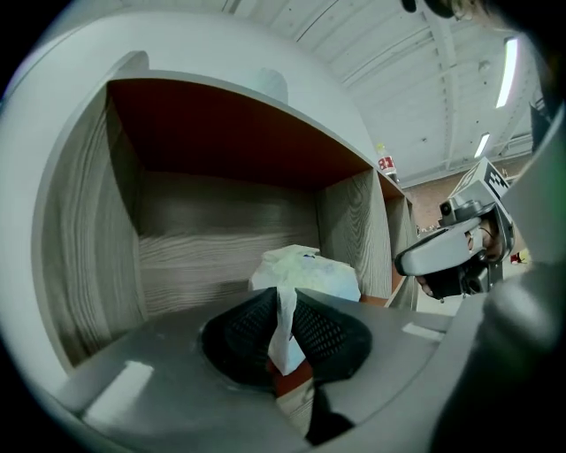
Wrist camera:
Operator: Work out how far the upright divider at pixel (349, 234) is from the camera's viewpoint. No need to be exact.
Robot: about 0.22 m
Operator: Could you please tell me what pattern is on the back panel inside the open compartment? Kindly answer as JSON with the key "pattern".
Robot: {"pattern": "wood grain"}
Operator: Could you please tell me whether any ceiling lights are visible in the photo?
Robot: Yes, there are.
Operator: Is the surface at (208, 175) or is the surface at (298, 150) the farther one from the camera?
Robot: the surface at (208, 175)
Operator: How distant is the upright divider at pixel (349, 234) from the surface at (244, 165)? No need to be exact.
Robot: about 0.20 m
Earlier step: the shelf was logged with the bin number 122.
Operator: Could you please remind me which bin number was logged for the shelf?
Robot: Bin number 122
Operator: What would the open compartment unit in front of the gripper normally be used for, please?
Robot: Storing or displaying items
